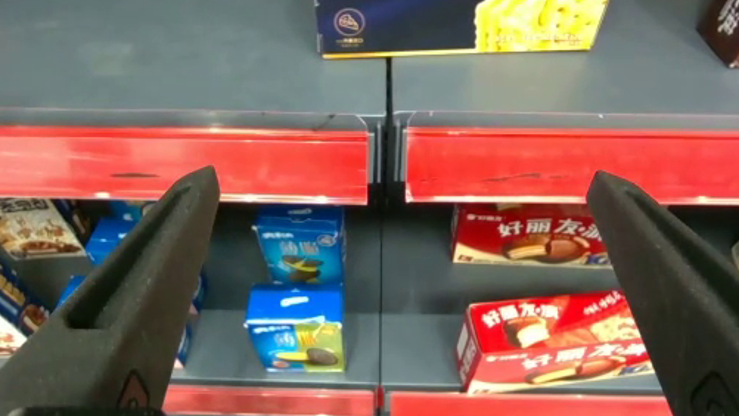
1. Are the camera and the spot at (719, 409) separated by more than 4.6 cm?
Yep
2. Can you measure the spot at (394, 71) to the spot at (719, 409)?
Roughly 23.0 cm.
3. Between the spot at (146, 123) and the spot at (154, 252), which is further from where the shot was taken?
Probably the spot at (146, 123).
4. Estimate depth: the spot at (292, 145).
It's 25.0 cm away.
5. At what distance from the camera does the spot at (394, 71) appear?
About 27.4 cm.
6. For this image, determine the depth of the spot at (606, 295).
I'd say 51.3 cm.
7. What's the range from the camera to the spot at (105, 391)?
Roughly 7.0 cm.
